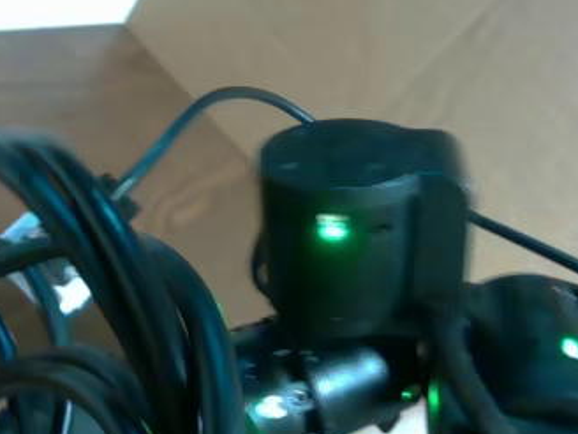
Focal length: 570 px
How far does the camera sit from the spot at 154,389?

approximately 3.0 in

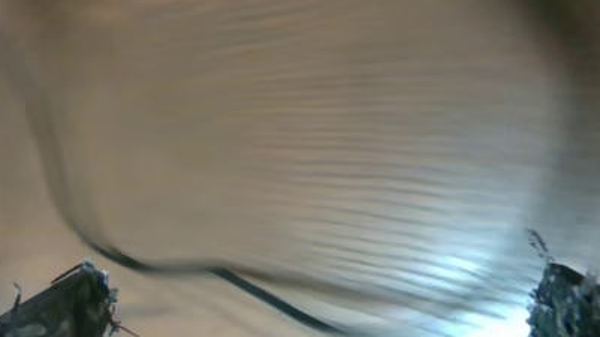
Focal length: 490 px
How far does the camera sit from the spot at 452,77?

approximately 6.9 in

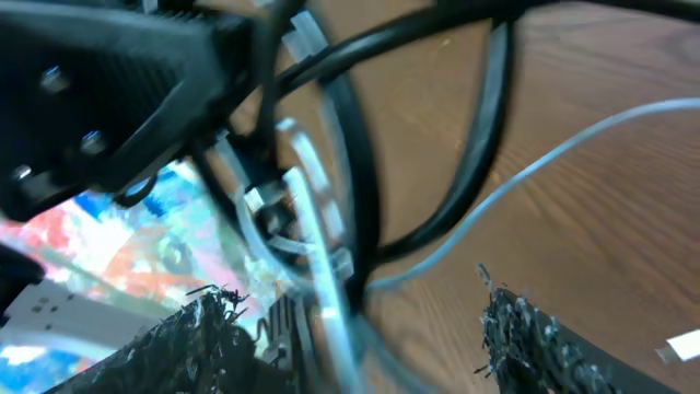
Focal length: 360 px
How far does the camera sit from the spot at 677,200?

approximately 12.1 in

